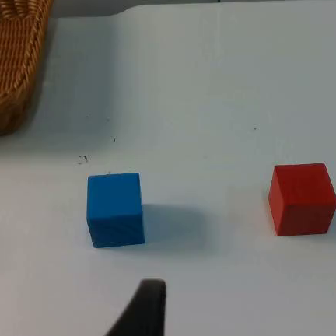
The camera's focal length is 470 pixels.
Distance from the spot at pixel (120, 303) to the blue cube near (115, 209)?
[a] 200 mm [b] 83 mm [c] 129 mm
b
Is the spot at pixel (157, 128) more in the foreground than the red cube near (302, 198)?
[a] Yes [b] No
b
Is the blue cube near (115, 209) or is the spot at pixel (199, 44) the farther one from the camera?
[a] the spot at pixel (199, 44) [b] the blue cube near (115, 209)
a
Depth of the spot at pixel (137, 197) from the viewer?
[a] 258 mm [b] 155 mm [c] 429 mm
c
